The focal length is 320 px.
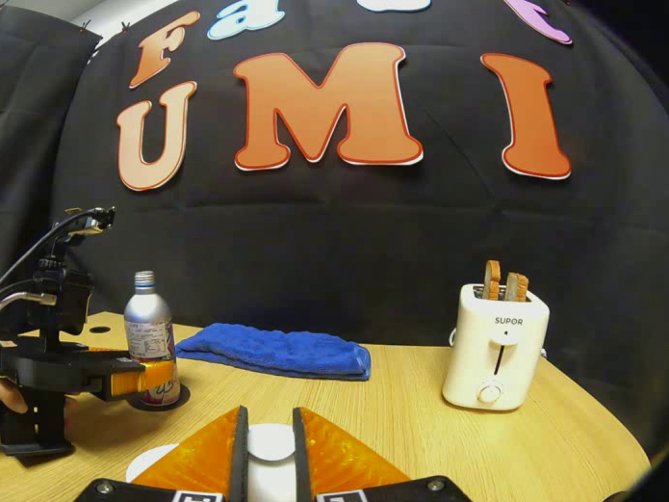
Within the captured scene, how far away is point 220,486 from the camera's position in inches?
2.66

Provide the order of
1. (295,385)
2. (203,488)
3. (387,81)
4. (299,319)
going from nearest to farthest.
(203,488), (295,385), (387,81), (299,319)

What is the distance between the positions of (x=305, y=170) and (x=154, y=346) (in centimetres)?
43.9

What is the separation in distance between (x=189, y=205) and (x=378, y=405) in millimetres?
603

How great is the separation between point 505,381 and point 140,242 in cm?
84.4

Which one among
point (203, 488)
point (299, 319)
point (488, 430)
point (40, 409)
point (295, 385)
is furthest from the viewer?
point (299, 319)

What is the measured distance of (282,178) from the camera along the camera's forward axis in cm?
58.9

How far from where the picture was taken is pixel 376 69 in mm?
500

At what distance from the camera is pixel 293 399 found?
380 millimetres

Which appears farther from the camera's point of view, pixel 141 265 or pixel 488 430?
pixel 141 265

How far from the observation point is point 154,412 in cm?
29.1

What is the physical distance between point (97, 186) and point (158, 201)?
0.296m

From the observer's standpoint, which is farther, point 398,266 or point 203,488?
point 398,266

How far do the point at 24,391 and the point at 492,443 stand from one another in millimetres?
488

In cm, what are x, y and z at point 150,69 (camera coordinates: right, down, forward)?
(-50.4, -65.5, 65.8)

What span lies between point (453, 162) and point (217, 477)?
0.556m

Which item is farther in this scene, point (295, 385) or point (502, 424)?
point (295, 385)

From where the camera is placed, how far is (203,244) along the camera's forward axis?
0.646 metres

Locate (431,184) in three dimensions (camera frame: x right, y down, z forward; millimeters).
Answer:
(175, -132, 513)

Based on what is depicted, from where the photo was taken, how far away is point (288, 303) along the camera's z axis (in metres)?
0.621

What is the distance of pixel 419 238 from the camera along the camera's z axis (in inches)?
21.23

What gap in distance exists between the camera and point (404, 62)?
0.482 m

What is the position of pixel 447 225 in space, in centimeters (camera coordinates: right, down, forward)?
(20.2, -5.2, 52.0)
